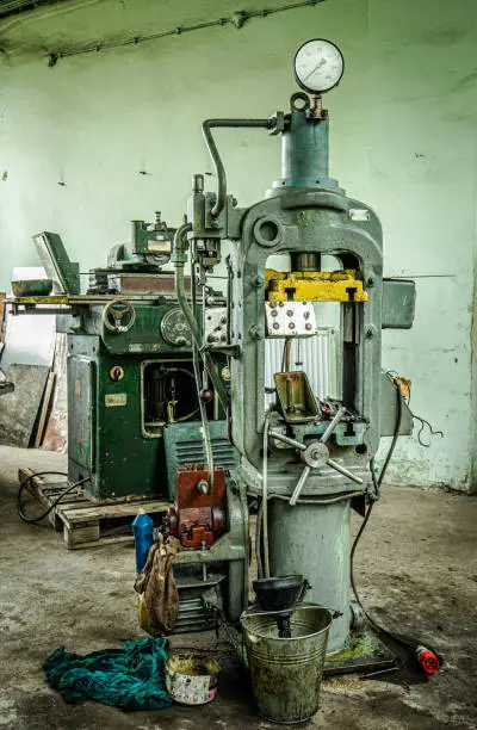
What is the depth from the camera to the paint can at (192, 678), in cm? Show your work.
Edge pixels: (192, 651), (192, 706)
Physical size parallel to the image plane ≈ 16.7 cm
Apparent size = 706 − 651 = 55 px
Focal length ≈ 720 px
Distance from the camera = focal length × physical size / apparent size = 720 × 16.7 / 55 = 218.6 cm
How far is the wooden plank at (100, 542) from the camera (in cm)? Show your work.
Edge pixels: (66, 544), (133, 540)
Physical size parallel to the image plane ≈ 33.1 cm
Apparent size = √((133 − 66)² + (544 − 540)²) = 67 px
Distance from the camera = focal length × physical size / apparent size = 720 × 33.1 / 67 = 355.7 cm
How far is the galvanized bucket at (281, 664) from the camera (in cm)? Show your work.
Edge pixels: (297, 605), (297, 724)
Physical size parallel to the image plane ≈ 34.2 cm
Apparent size = 724 − 605 = 119 px
Distance from the camera = focal length × physical size / apparent size = 720 × 34.2 / 119 = 206.9 cm
